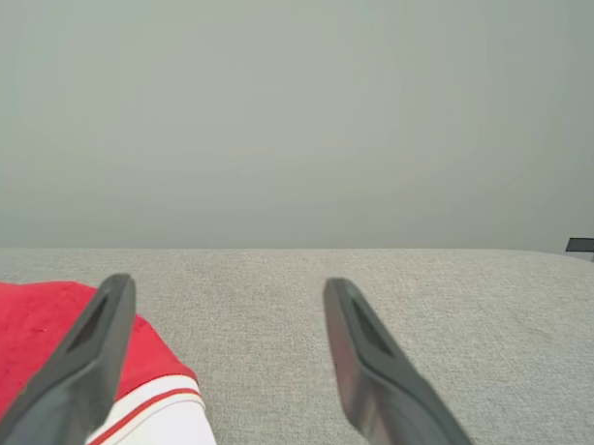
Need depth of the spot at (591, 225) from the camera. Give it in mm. 662 mm
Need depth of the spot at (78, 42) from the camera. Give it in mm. 556 mm
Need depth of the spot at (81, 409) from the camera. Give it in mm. 72 mm
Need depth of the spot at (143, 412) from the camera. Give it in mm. 214 mm
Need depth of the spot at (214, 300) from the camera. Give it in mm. 364 mm
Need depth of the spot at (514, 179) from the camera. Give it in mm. 633 mm
